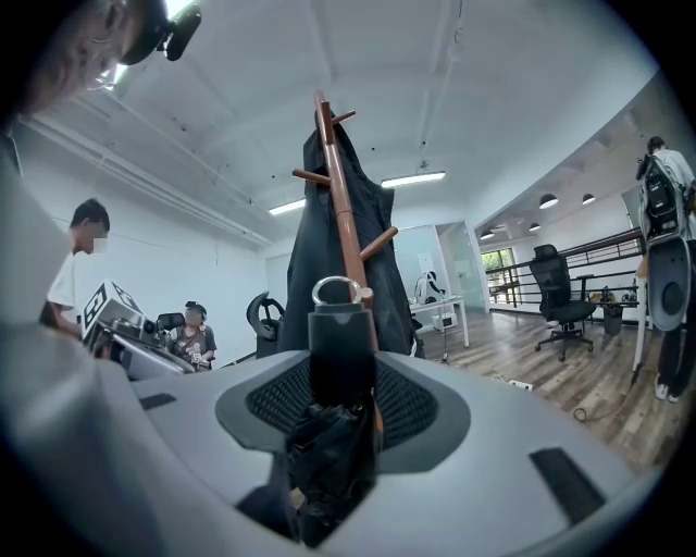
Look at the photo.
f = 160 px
<question>Where along the depth axis is the stand at pixel [340, 206], counting from the camera? (in feet) Leave out the unit.</question>
<answer>1.0</answer>
<question>From where this photo was taken, how far away is the spot at pixel [417, 181]? (in feet) Leave out the unit.</question>
<answer>8.9</answer>
<question>Measured from the camera, is the spot at pixel [446, 262] farther than the spot at pixel [363, 159]?</question>
<answer>yes</answer>
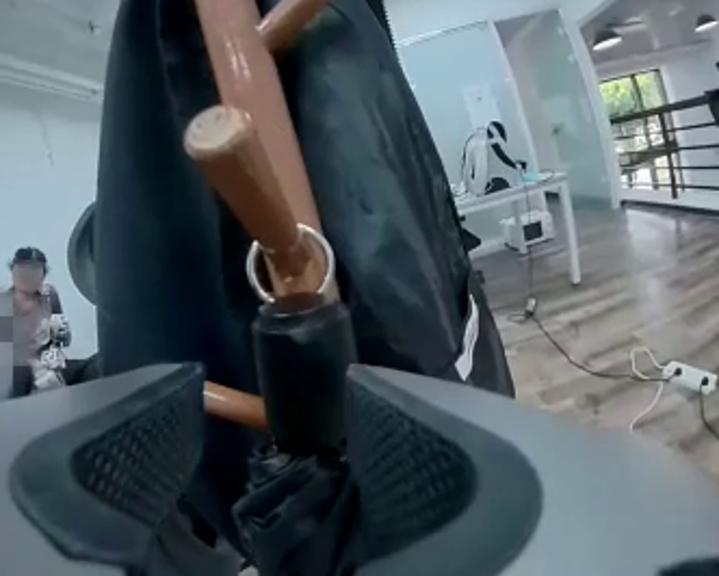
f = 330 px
<question>Where along the depth axis is the spot at pixel [144, 380], counting from the camera? (in feet) Leave out the unit.</question>
<answer>0.2</answer>
<question>From where this photo was taken, how far away is the spot at pixel [566, 109]? (in feet) Leave out the unit.</question>
<answer>11.2</answer>
<question>Measured from the camera, is the spot at pixel [384, 260] farther than the spot at pixel [561, 195]?</question>
<answer>no</answer>
